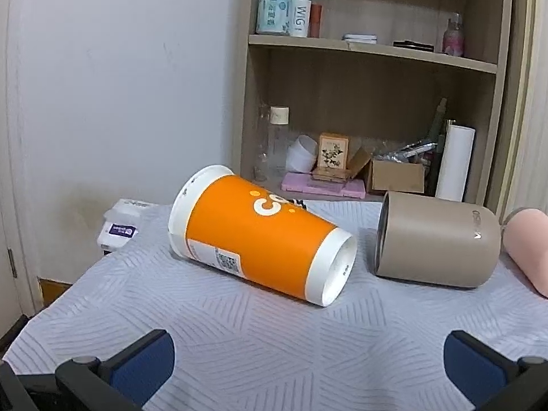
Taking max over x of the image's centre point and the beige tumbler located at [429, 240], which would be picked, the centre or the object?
The object.
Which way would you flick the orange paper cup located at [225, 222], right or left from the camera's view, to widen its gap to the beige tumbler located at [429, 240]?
Left.
